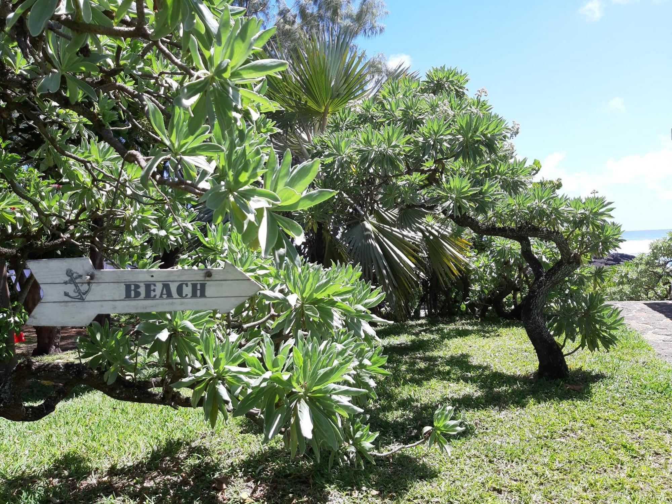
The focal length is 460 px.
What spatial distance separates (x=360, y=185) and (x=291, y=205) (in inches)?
165

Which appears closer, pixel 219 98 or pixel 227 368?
pixel 219 98

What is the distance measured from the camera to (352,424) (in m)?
2.57

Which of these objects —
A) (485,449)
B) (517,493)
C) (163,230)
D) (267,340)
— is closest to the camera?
(267,340)

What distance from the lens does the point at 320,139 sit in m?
4.96

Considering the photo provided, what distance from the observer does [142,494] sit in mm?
2758

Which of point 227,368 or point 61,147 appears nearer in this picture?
point 227,368

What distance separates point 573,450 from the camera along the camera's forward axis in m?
3.36

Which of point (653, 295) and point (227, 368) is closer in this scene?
point (227, 368)

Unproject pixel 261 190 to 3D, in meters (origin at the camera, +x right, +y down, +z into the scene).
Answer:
(-0.15, -0.13, 0.94)

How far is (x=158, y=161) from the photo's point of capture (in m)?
0.98

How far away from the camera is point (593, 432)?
11.9ft

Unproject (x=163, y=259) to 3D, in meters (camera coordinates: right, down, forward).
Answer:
(-2.83, 0.12, 7.57)

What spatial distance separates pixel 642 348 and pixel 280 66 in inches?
268

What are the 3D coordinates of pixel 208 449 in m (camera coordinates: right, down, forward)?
(-0.94, 1.45, 3.39)

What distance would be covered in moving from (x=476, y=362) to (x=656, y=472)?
2987 mm

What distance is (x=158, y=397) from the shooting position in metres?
2.12

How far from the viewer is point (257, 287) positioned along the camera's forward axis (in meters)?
1.28

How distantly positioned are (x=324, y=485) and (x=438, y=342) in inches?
194

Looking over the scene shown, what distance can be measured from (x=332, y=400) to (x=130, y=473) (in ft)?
8.17

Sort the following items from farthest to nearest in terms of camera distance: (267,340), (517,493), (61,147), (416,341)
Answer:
(416,341)
(517,493)
(61,147)
(267,340)

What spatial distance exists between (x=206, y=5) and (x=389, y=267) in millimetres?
4869

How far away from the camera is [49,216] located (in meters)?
2.21
